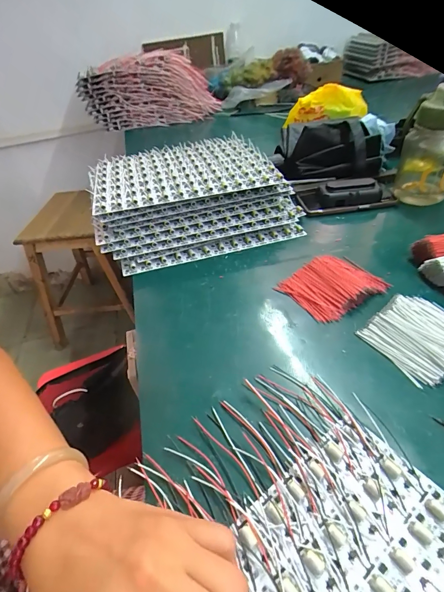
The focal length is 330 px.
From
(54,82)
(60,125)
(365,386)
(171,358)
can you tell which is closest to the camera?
(365,386)

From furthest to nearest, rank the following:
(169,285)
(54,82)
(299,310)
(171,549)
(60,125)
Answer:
(60,125) > (54,82) > (169,285) > (299,310) > (171,549)

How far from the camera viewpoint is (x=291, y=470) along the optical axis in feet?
0.846

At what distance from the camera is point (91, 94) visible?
3.274 ft

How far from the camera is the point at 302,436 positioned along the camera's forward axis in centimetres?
27.7

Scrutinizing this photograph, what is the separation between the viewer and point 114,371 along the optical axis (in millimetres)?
682

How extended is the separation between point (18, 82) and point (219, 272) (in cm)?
113.3

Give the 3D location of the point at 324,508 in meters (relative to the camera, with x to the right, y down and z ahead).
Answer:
(0.075, 0.154, 0.237)

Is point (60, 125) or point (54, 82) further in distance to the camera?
point (60, 125)

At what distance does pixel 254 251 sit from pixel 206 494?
0.332 metres

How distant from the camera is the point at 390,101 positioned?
1141 millimetres

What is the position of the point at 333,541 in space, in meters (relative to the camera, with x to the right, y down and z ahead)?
(0.075, 0.166, 0.221)

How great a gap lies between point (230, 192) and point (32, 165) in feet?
3.648

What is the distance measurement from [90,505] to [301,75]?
3.734 feet

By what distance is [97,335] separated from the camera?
1525 mm

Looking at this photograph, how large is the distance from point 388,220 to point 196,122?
2.380ft

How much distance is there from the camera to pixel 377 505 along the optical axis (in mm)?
235

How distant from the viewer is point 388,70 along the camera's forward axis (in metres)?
1.003

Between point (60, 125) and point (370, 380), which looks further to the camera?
point (60, 125)

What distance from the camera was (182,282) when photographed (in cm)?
45.4

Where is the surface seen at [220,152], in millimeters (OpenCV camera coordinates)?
(-2, -264, 604)

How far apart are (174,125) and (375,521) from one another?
106.6 cm
